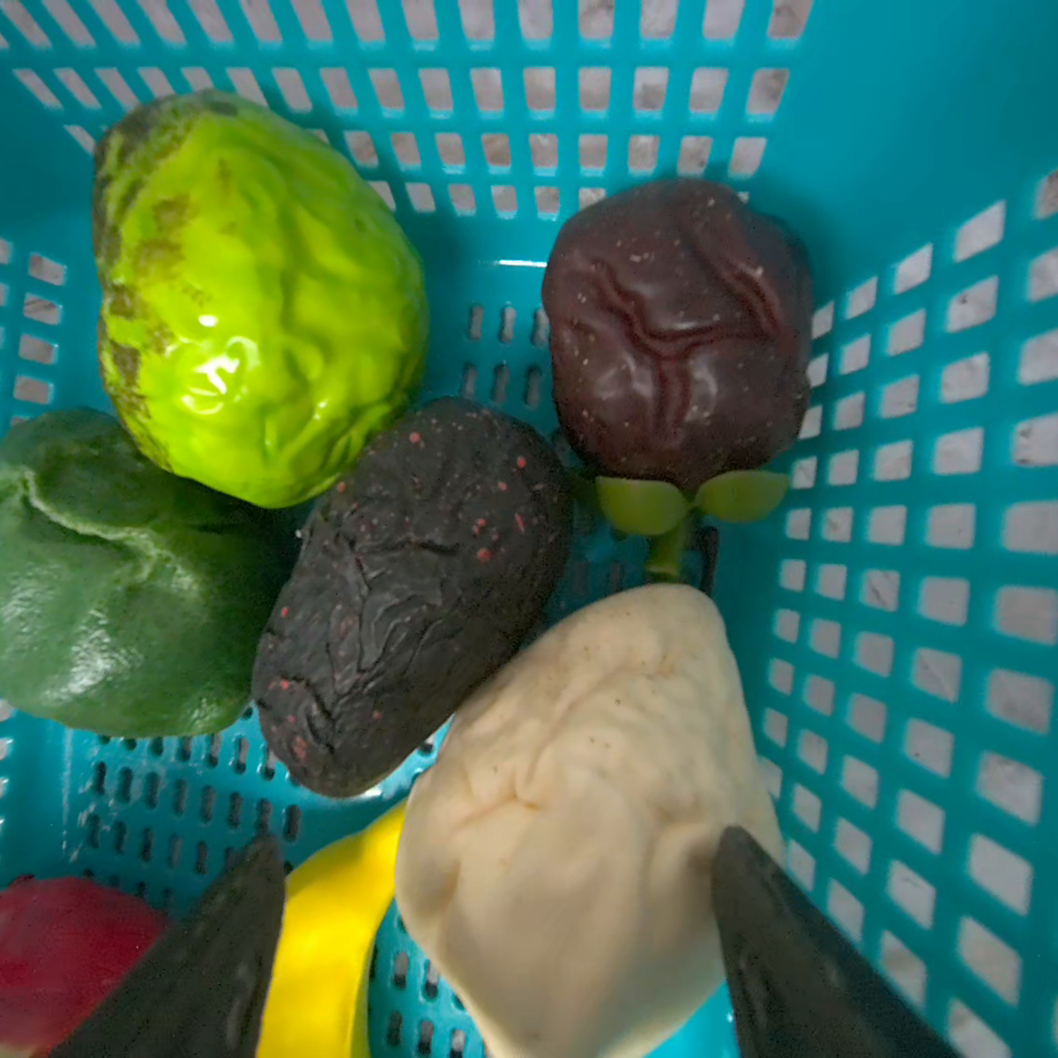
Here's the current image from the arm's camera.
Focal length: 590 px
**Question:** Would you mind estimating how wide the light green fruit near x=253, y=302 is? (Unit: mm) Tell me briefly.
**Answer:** Maybe 62 millimeters.

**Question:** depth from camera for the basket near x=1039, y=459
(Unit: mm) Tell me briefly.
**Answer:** Somewhere near 77 millimeters.

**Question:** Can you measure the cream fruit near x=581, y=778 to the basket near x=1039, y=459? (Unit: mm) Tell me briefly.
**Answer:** ~78 millimeters

